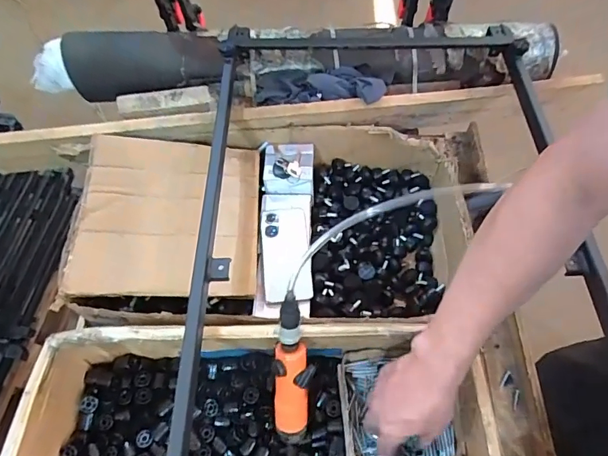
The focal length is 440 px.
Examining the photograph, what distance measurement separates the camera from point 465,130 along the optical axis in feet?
3.075

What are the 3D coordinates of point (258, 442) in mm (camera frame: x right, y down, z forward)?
(-61, 286, 608)

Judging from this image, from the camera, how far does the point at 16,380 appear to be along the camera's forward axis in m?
1.256

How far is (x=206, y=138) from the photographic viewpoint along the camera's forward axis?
2.428ft

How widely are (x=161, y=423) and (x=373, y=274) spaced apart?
0.370 m

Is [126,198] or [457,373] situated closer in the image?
[457,373]

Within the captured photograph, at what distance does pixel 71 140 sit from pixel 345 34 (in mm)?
504

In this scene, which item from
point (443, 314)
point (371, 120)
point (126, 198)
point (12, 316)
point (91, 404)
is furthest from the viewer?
point (12, 316)

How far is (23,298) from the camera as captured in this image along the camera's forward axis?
1.283 m

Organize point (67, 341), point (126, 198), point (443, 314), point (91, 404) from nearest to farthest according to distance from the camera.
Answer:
point (443, 314), point (67, 341), point (91, 404), point (126, 198)

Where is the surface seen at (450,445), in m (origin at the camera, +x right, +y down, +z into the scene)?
(0.189, 0.278, 0.573)

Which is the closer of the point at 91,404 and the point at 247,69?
the point at 91,404

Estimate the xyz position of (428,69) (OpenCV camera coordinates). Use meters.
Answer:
(0.221, -0.280, 0.750)

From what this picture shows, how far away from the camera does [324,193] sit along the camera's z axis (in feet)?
2.583

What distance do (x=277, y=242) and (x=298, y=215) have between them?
0.188ft

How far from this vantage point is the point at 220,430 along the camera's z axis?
60.8 cm

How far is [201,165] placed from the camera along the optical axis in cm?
70.6

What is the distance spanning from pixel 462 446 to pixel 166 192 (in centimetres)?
54.2

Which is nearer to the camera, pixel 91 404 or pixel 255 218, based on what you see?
pixel 91 404

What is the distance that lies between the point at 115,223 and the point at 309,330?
338mm

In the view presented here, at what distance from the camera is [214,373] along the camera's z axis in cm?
62.0

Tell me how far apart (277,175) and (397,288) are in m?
0.271

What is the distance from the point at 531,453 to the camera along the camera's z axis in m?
0.655
